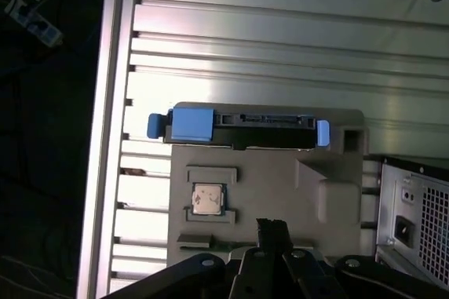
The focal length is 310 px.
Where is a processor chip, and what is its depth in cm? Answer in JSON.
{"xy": [207, 200], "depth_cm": 34.0}
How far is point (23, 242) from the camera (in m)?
1.155
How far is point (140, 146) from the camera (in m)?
0.358
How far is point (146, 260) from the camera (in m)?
0.355
